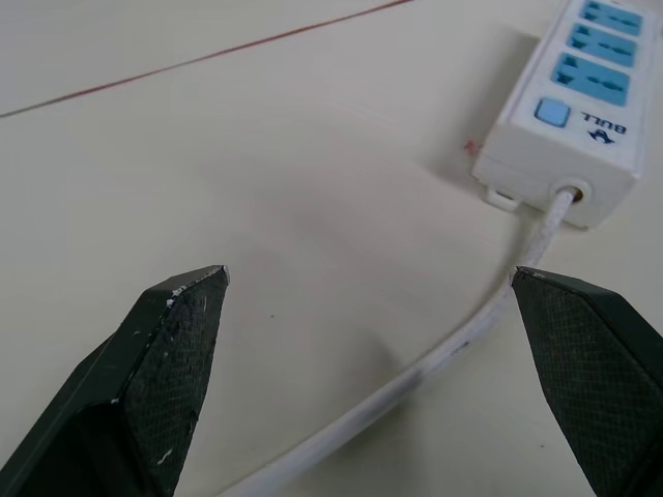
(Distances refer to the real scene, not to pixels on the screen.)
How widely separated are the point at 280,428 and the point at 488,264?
96mm

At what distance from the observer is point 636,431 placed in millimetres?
60

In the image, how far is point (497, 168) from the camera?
0.162 meters

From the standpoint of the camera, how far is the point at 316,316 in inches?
5.09

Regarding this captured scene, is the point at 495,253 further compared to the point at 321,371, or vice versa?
the point at 495,253

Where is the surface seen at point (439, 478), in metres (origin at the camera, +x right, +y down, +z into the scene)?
(0.028, 0.059, 0.104)

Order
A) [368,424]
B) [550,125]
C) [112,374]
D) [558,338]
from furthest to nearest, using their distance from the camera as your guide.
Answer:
[550,125] → [368,424] → [558,338] → [112,374]

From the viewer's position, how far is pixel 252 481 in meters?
0.093

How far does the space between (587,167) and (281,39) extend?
180mm

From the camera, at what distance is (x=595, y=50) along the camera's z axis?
0.620 feet

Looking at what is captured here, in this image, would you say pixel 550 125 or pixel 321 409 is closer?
pixel 321 409

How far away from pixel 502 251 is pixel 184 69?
0.598 ft

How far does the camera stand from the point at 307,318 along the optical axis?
0.421 ft

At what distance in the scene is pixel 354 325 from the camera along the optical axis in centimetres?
12.9

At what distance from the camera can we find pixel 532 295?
9.2cm

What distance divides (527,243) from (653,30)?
0.151m

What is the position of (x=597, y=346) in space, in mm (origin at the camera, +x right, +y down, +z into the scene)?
(46, 17, 70)

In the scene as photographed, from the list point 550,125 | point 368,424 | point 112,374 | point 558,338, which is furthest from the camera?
point 550,125

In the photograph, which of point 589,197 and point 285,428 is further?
point 589,197

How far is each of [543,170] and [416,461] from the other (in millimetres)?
114

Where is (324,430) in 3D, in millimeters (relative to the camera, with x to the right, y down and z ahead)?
(-2, 47, 105)

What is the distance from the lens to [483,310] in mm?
134

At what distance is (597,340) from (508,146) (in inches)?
4.05
